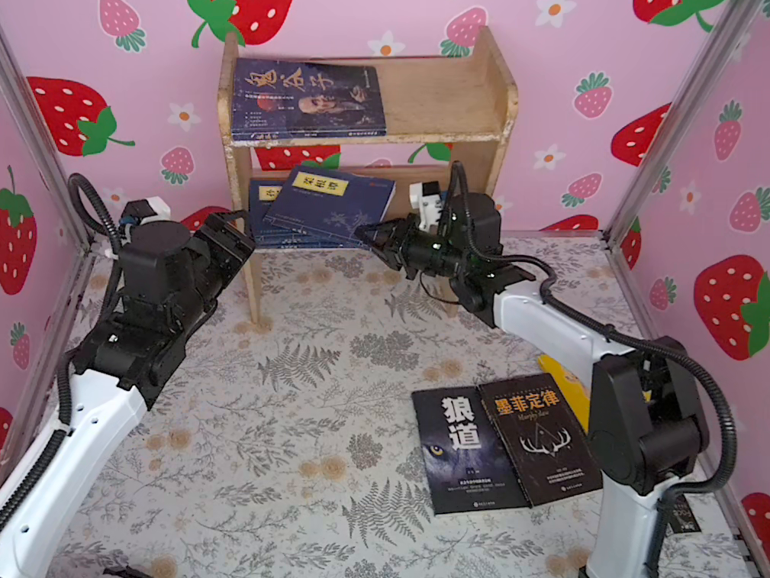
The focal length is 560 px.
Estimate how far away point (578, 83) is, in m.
1.016
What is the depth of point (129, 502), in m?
0.872
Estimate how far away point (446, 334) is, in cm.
108.0
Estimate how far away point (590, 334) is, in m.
0.584
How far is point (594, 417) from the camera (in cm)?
55.4
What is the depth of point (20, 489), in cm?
43.1
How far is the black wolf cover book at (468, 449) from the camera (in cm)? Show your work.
Edges: (455, 387), (480, 511)
True size ≈ 20.6 cm
Apparent size = √((480 - 455)² + (511 - 387)²) = 126 px
Distance from the camera = focal length × true size / apparent size = 560 × 20.6 / 126 = 91.6 cm
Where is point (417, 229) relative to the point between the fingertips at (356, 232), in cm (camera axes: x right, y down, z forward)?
8.6, 0.1, -5.5
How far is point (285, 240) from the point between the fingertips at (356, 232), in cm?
11.7
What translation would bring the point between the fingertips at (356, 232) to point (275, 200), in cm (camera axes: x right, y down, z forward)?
-13.3, -6.0, 5.9
